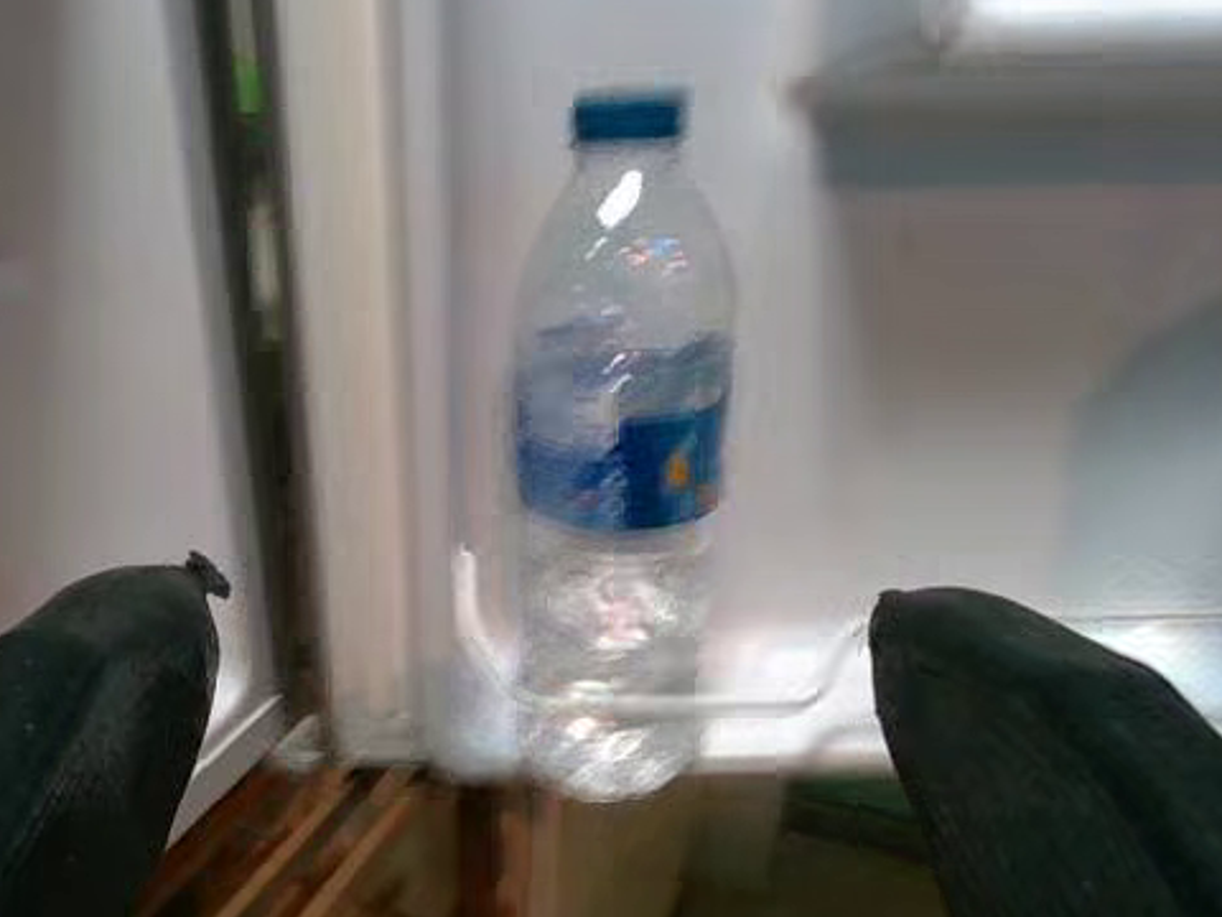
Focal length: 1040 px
<question>in the photo, does the bottle have to go down or up to get to the blue cap at (612, 113)?</question>
<answer>Up</answer>
<question>With the gripper fingers opening to 0.1 m, is the bottle too wide to fit between them? Answer yes or no.</question>
<answer>No</answer>
